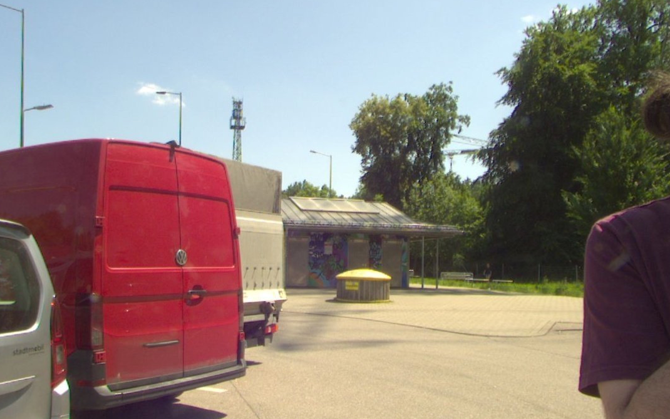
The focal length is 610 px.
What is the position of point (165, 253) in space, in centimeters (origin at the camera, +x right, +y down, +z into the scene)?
(-148, 36, 526)

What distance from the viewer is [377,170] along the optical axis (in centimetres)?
6501

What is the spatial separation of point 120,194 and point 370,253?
84.1ft

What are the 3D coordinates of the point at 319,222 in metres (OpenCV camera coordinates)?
(-0.71, 0.55, 27.89)

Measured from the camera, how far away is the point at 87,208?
482cm

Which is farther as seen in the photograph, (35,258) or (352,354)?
(352,354)

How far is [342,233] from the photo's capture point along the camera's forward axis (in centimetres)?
2990

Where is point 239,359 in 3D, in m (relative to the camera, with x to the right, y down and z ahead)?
(-0.95, 1.44, 6.00)

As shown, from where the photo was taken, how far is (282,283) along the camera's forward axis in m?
9.48

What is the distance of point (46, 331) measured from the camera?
3694 millimetres

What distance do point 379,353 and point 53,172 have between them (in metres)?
6.74

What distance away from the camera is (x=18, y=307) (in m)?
3.73

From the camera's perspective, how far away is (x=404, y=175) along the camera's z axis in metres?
65.2

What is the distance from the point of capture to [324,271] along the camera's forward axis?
2948 cm

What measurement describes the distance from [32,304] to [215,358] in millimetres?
2339

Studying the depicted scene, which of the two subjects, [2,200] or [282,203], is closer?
[2,200]

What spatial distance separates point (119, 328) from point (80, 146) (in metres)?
1.50

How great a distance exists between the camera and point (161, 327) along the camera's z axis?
517 centimetres

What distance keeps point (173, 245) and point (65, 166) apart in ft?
3.65

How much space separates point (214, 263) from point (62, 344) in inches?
86.5

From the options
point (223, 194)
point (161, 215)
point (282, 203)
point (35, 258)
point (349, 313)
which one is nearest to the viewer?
point (35, 258)

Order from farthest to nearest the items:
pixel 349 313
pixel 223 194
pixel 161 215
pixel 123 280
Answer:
pixel 349 313 > pixel 223 194 > pixel 161 215 > pixel 123 280

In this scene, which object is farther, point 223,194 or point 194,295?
point 223,194
